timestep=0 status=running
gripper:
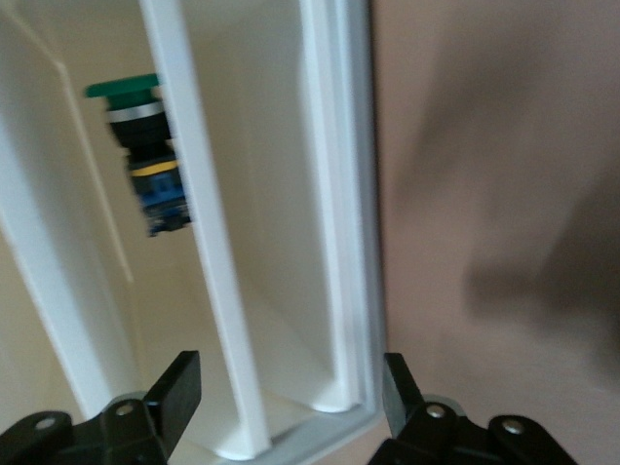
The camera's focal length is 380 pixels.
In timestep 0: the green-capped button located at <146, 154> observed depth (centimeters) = 18
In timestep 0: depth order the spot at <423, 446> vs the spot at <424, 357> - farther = spot at <424, 357>
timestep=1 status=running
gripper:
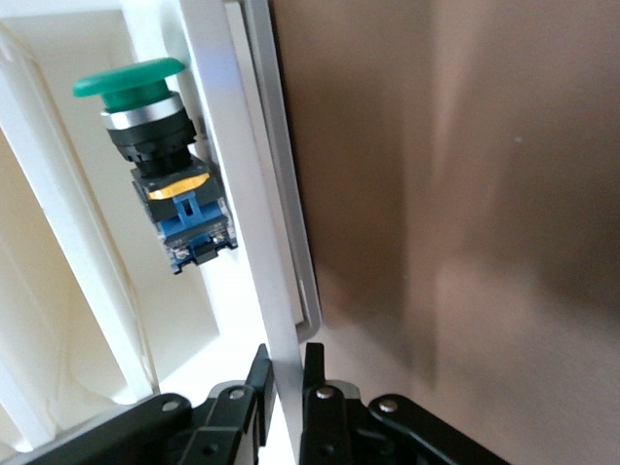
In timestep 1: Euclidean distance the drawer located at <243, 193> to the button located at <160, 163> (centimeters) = 5
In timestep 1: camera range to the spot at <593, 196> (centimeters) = 10
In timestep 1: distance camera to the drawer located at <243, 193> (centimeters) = 13
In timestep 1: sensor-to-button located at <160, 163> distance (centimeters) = 16
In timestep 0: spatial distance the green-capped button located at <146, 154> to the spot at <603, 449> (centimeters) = 22
